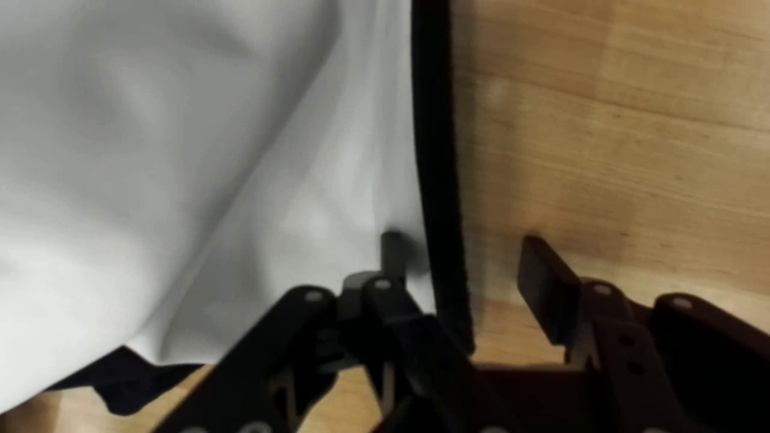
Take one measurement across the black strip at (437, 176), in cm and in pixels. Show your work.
Real size ≈ 1.3 cm
Endpoints: (418, 178), (457, 175)
Apparent size = √((457 − 418)² + (178 − 175)²) = 39 px
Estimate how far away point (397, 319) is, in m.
0.101
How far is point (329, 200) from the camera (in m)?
0.156
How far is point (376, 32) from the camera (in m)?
0.134
